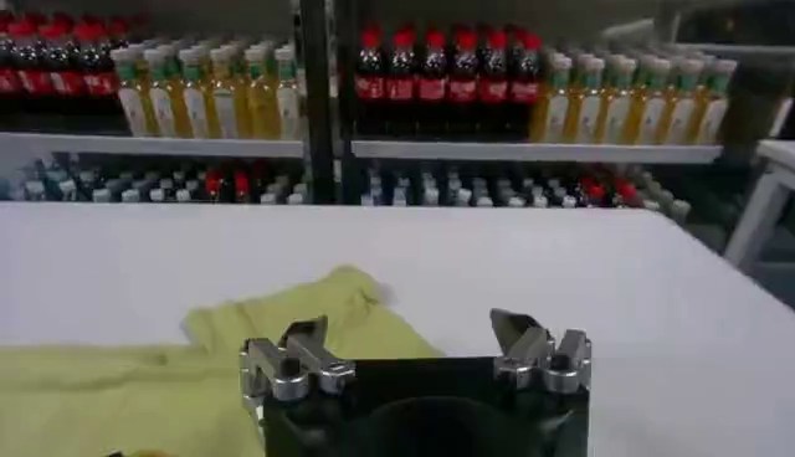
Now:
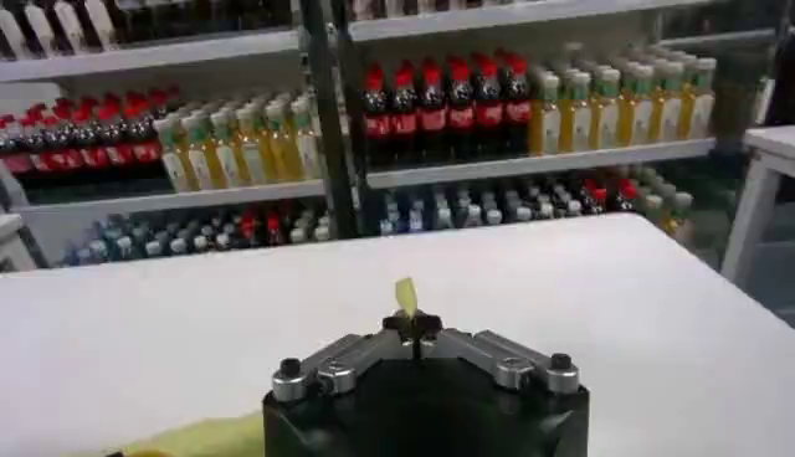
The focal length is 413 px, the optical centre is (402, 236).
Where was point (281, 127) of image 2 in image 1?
[261, 76]
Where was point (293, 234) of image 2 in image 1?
[264, 199]
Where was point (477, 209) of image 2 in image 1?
[467, 193]
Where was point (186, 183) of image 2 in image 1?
[145, 126]
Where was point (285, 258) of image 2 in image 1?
[246, 218]
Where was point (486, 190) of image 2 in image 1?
[477, 176]
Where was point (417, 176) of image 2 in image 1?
[407, 150]
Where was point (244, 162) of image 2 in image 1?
[214, 110]
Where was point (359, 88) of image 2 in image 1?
[353, 44]
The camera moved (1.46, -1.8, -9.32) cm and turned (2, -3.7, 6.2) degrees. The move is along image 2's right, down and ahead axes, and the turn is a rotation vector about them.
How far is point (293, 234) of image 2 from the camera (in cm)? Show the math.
In image 1: (264, 199)
Lens distortion: small
Corrected for the turn = (264, 199) rotated by (-2, 3.7, -6.2) degrees = (291, 227)
Disparity in y = 227 - 234 = -7 px, too small to triangulate
Depth by eye ≈ 117.5 cm
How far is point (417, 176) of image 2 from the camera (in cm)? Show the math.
In image 1: (407, 150)
Lens distortion: small
Corrected for the turn = (407, 150) rotated by (-2, 3.7, -6.2) degrees = (425, 163)
Disparity in y = 163 - 176 = -13 px
Pixels from centre = 163 - 236 = -73 px
Depth = (focal length × move down - pixels from centre × move ahead) / disparity = (413 × (-1.8) - (-73) × (-9.32)) / (-13) = (-743.4 - 680.36) / (-13) = -1423.76 / (-13) = 109.5 cm
